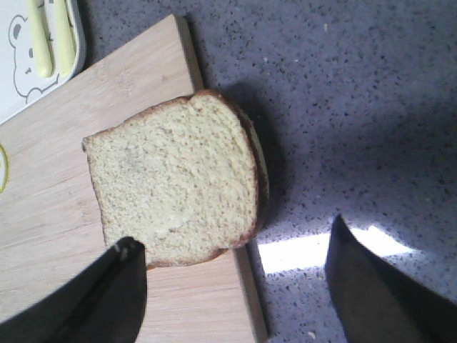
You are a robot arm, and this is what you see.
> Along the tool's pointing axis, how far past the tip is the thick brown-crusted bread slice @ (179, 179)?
4.7 inches
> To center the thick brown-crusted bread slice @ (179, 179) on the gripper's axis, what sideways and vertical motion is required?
left 1.4 inches / down 0.9 inches
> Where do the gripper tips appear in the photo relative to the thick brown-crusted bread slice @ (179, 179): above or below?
below
